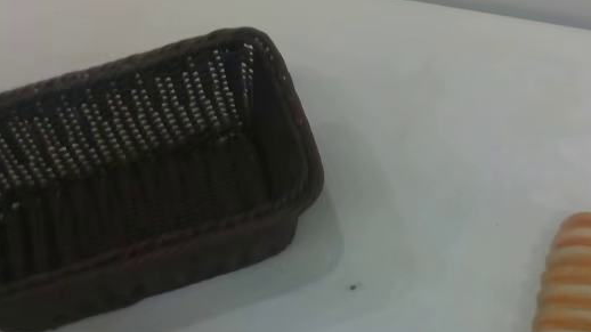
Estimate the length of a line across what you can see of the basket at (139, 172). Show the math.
Actual size ≈ 17.5 cm
Edges: (100, 66), (165, 292)
Size in the image = √((165 − 100)² + (292 − 66)²) = 235 px
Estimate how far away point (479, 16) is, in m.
0.67
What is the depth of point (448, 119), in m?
0.61
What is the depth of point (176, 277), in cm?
51.7
